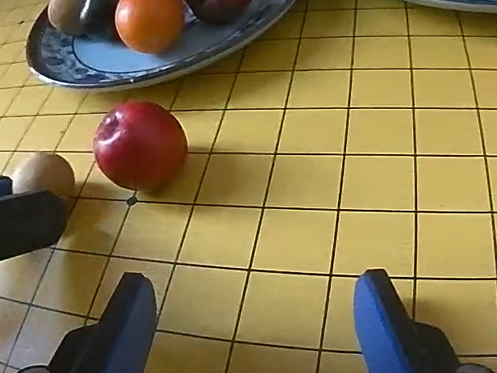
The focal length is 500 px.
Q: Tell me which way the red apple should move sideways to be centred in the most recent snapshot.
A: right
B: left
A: A
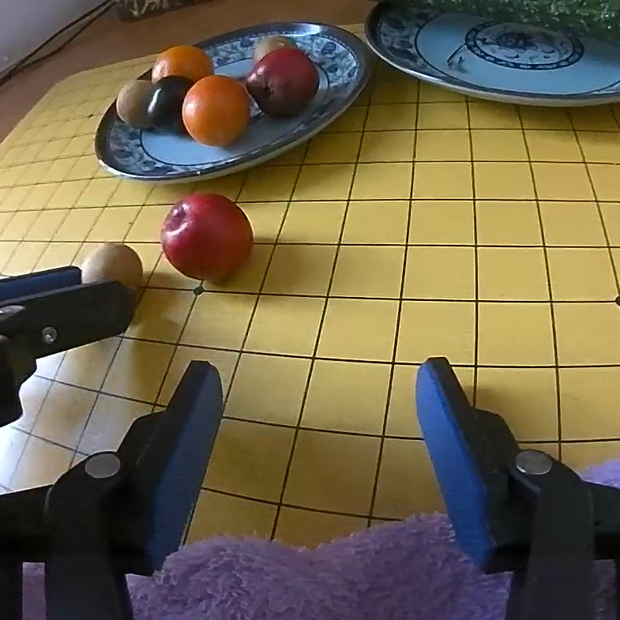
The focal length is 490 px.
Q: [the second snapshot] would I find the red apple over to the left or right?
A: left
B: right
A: A
